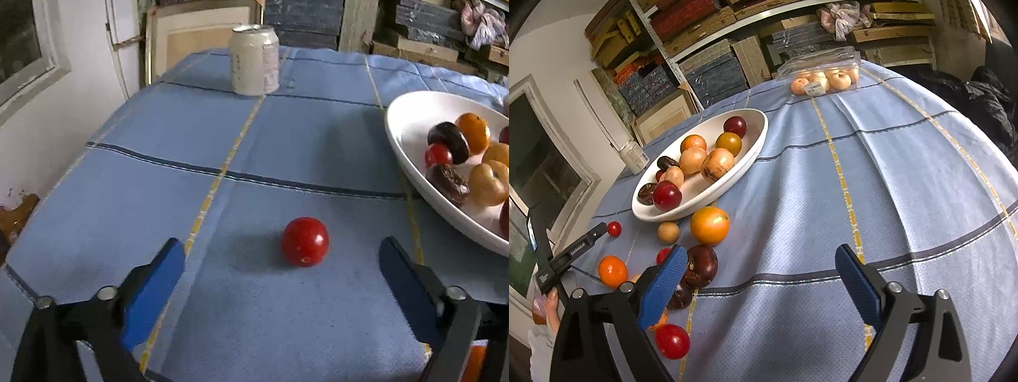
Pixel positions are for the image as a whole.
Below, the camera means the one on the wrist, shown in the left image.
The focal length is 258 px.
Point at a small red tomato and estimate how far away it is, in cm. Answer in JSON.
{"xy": [306, 240], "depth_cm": 13.8}
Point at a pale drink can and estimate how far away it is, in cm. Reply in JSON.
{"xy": [254, 60], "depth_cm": 28.9}
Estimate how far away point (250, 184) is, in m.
0.20
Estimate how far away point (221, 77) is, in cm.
37.2
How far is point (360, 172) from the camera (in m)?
0.22
